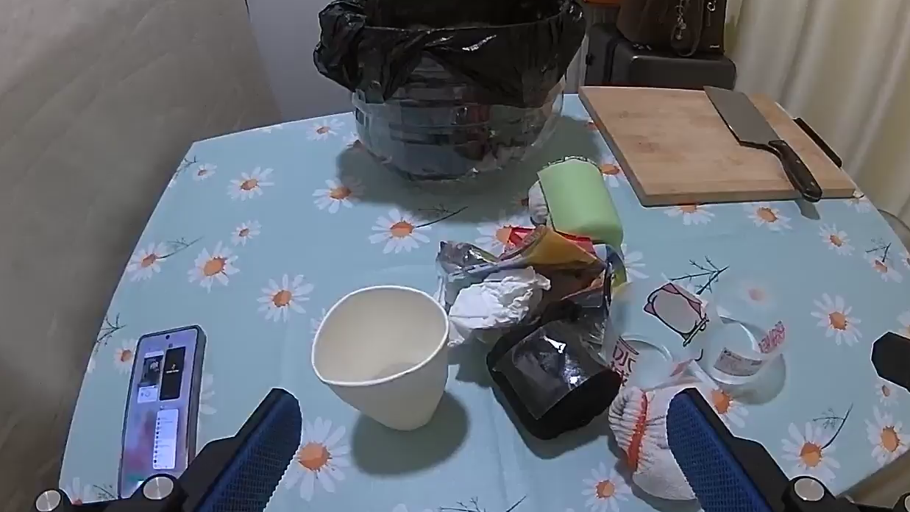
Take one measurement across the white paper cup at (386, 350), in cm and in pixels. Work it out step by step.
Real span: about 8.2 cm
Endpoints: (357, 409), (417, 289)
Apparent span = sqrt((417 - 357)^2 + (409 - 289)^2) = 134 px
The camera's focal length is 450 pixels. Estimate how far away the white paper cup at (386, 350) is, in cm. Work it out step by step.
Distance = focal length * real span / apparent span = 450 * 8.2 / 134 = 27.5 cm
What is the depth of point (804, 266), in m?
0.396
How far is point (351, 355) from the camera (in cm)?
27.0
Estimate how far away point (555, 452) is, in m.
0.289
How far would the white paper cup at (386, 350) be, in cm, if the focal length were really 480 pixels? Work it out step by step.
Distance = focal length * real span / apparent span = 480 * 8.2 / 134 = 29.4 cm
